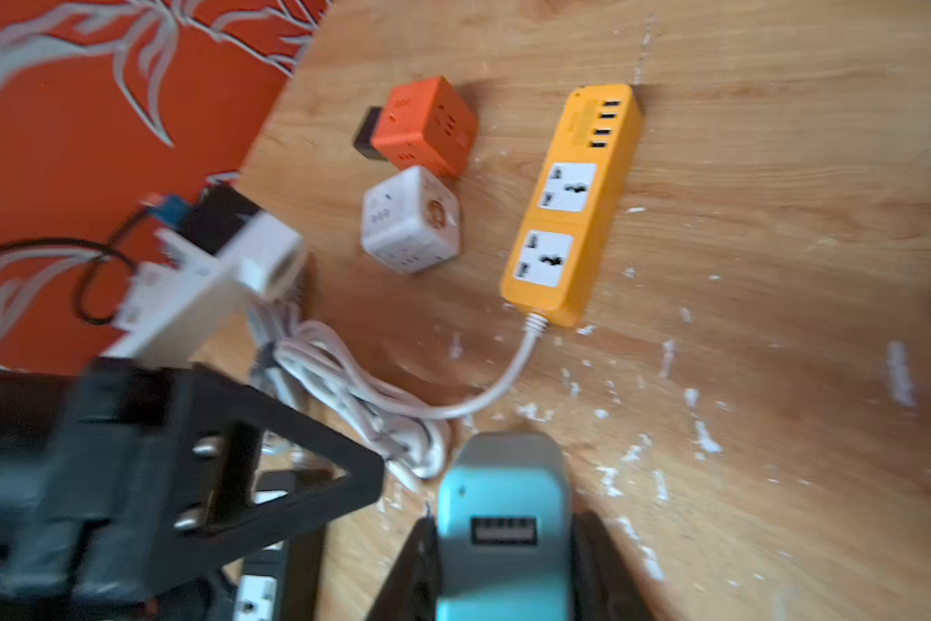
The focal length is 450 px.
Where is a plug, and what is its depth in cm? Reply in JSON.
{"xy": [553, 264], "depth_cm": 28.7}
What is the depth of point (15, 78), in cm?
49.7
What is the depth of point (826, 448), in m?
0.211
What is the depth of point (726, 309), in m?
0.255
